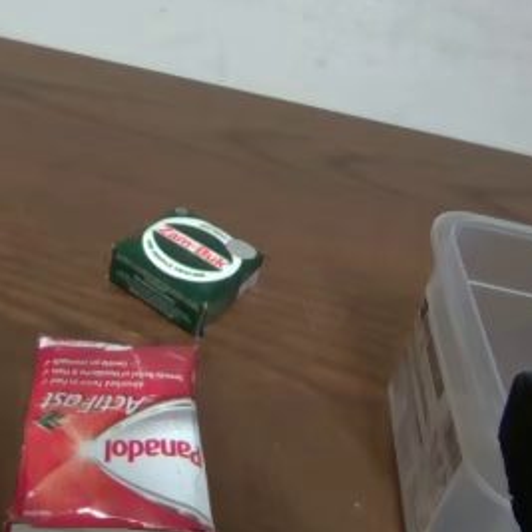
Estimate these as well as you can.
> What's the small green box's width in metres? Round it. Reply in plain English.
Somewhere near 0.06 metres.
